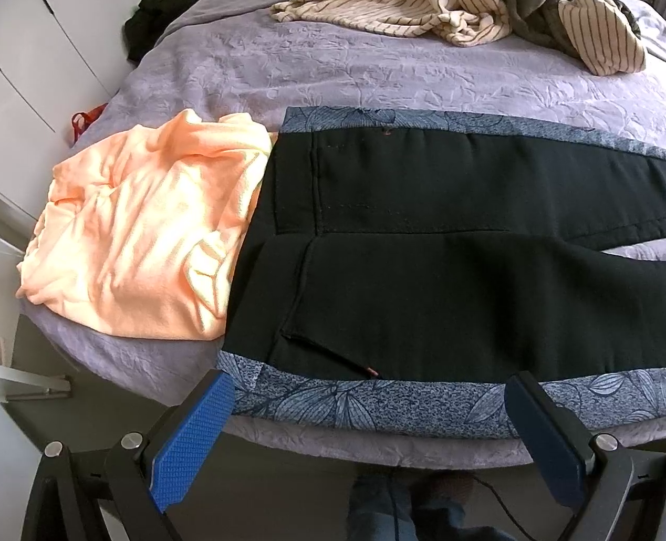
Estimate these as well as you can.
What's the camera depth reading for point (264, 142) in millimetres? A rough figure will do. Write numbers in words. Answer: three hundred sixty-two millimetres
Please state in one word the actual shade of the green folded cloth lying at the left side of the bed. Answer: Peach
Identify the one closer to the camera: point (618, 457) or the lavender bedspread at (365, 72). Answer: point (618, 457)
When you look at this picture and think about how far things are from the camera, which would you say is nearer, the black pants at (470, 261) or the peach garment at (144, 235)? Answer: the black pants
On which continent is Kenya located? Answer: Kenya is located in Africa.
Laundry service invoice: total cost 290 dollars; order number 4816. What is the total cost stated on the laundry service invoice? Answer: The total cost stated on the invoice is 290 dollars.
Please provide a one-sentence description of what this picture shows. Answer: The picture shows several garments laid on a bed, including a pair of black trousers with patterned side panels, with two gripper fingers visible in the foreground.
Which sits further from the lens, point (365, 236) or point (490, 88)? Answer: point (490, 88)
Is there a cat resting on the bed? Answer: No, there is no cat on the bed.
